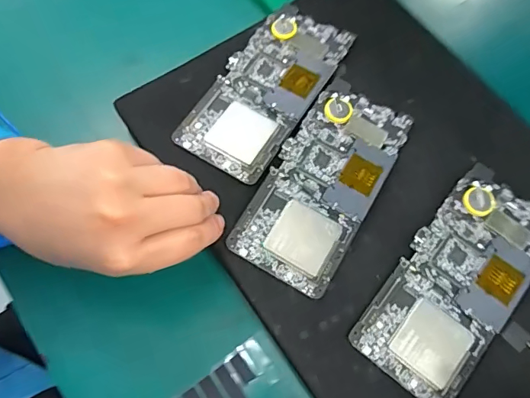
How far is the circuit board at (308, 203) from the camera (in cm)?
31.0
